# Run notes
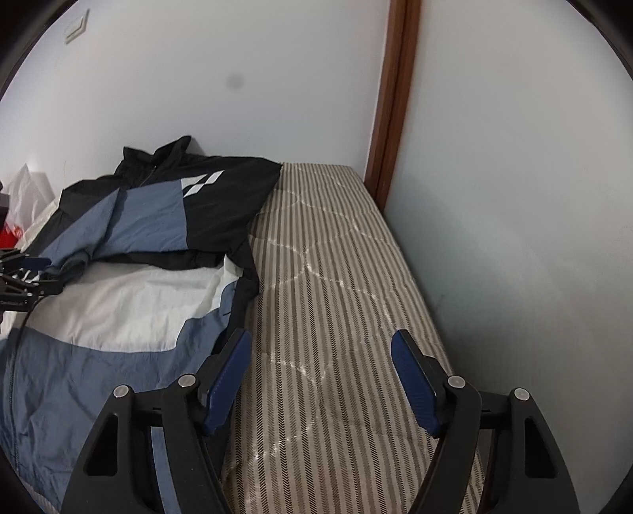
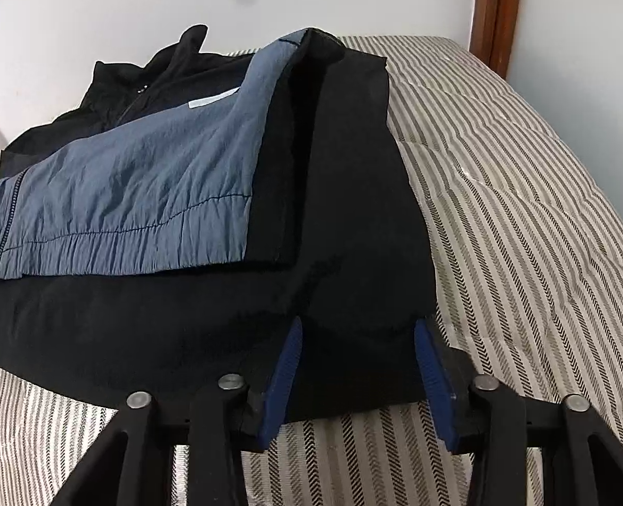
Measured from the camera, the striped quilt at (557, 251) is 15 cm away.
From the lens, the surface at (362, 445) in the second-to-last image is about 14 cm away.
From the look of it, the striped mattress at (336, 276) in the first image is 26 cm from the camera.
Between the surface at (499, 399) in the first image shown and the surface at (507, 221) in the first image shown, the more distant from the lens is the surface at (507, 221) in the first image shown.
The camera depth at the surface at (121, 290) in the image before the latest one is 20 cm.
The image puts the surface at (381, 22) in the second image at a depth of 41 cm.
